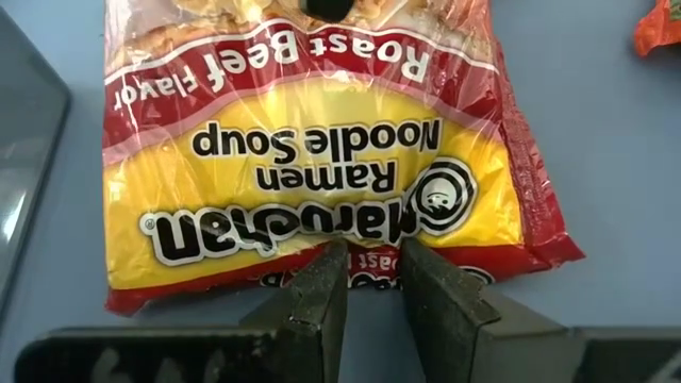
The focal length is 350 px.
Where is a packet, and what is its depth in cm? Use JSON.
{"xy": [303, 132], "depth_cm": 8.6}
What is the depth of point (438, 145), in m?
0.09
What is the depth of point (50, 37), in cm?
17.8
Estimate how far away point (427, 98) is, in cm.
8.9
